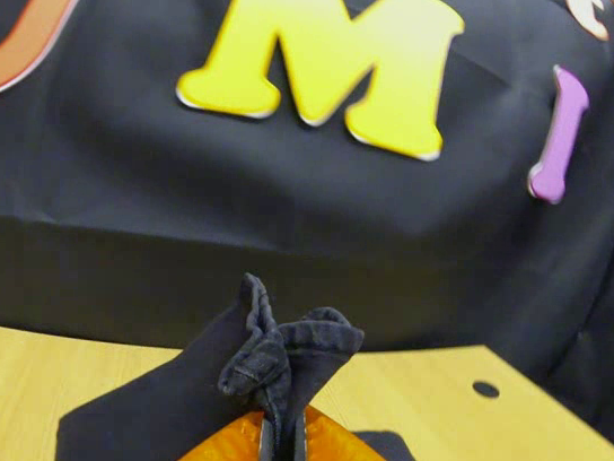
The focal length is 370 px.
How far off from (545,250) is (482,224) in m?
0.22

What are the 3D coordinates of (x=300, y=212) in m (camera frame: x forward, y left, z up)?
(0.432, 0.007, 0.024)

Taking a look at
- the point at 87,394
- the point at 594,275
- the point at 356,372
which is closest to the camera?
the point at 87,394

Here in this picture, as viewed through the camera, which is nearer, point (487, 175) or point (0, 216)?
point (0, 216)

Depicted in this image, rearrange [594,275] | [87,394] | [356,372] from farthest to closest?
[594,275] → [356,372] → [87,394]

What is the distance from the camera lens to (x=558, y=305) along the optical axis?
2.185ft

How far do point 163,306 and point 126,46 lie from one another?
1.190 ft

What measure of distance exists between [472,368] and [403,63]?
1.828ft

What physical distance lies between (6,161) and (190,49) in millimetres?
255

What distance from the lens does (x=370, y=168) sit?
44.3 centimetres

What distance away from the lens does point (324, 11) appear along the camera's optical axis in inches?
14.83

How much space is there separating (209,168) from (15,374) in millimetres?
391

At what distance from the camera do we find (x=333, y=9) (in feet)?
1.24

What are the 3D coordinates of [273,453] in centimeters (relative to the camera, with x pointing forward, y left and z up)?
(10.1, 1.1, -8.6)

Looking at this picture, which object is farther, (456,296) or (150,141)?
(456,296)

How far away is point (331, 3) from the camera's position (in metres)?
0.38

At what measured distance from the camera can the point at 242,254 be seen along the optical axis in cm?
43.2

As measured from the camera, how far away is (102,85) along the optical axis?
0.33 metres

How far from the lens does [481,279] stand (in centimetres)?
57.0

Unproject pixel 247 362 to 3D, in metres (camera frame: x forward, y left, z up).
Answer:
(0.127, 0.022, -0.056)

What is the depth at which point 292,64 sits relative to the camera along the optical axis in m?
0.39

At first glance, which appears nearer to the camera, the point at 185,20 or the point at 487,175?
the point at 185,20

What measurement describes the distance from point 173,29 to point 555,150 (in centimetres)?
60.7
